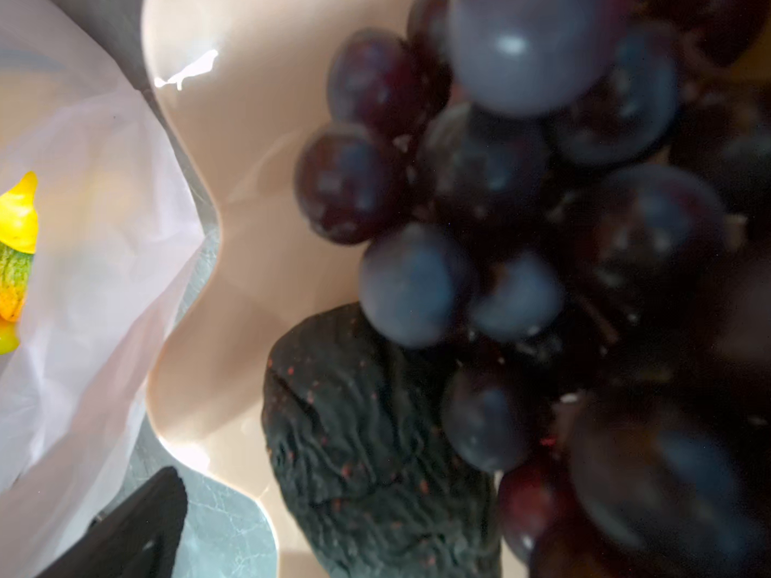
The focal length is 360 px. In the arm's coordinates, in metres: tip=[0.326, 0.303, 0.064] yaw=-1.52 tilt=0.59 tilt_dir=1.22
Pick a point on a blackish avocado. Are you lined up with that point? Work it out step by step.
Blackish avocado: pixel (389, 505)
Going straight down, the gripper lands at: (375, 488)
Error right in the picture ~ 0.012 m
Error up in the picture ~ 0.012 m, after correcting for the viewing angle (in raw pixels, the point is below the landing spot)
Picture right, in the arm's axes = (cos(yaw), sin(yaw)) = (cos(-1.52), sin(-1.52)) = (0.051, -0.999)
Picture up, in the arm's axes = (-sin(yaw), cos(yaw)) = (0.999, 0.051)
Move = error right * picture right + error up * picture up = 0.012 * (0.051, -0.999) + 0.012 * (0.999, 0.051) = (0.013, -0.011) m
New position = tip + move = (0.326, 0.303) + (0.013, -0.011) = (0.339, 0.292) m
Distance to move = sqrt(0.013**2 + (-0.011)**2) = 0.017 m
Lined up (within 0.02 m)? 0.017 < 0.02, so yes
